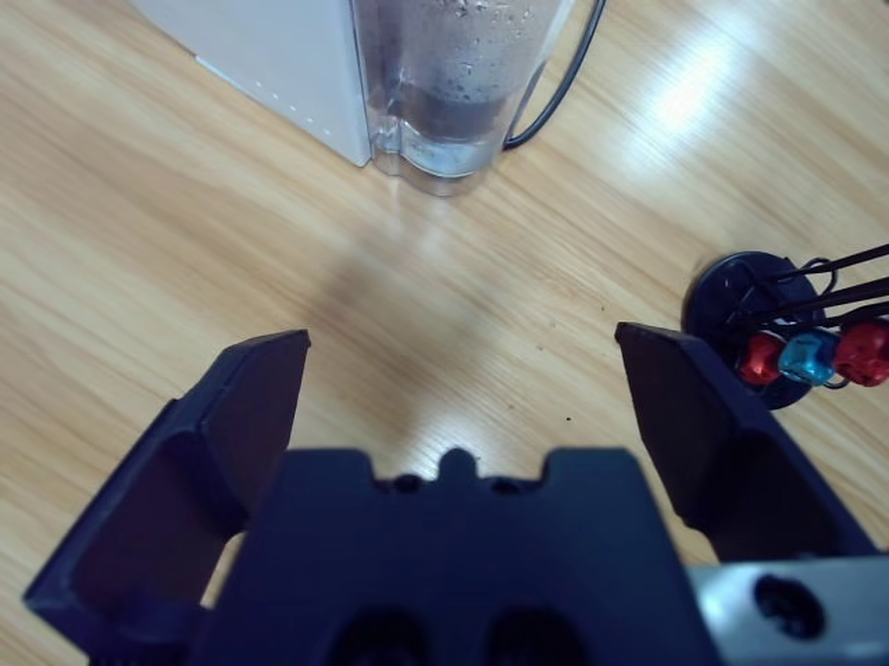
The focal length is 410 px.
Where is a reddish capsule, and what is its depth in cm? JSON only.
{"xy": [863, 353], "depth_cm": 19.3}
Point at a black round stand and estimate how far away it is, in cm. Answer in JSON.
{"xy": [736, 287], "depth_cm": 28.3}
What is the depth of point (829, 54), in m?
0.33
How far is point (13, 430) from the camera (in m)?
0.23
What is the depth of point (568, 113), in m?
0.29
